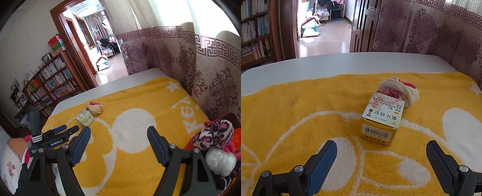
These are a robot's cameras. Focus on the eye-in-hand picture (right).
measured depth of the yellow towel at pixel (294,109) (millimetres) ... 202
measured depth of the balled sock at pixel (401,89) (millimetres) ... 175
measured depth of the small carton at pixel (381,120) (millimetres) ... 144
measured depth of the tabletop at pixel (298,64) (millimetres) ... 323
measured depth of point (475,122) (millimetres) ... 202
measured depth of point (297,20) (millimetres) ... 1962
